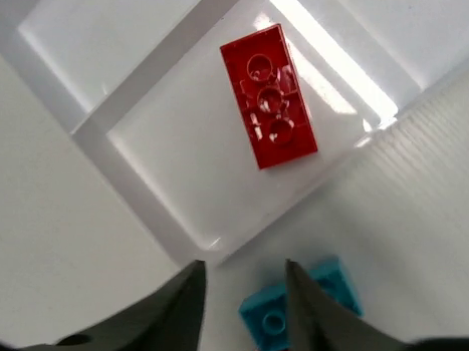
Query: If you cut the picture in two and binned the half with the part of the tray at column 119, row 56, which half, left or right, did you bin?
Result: left
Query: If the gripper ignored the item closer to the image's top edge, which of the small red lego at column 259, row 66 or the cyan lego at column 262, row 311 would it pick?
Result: the cyan lego
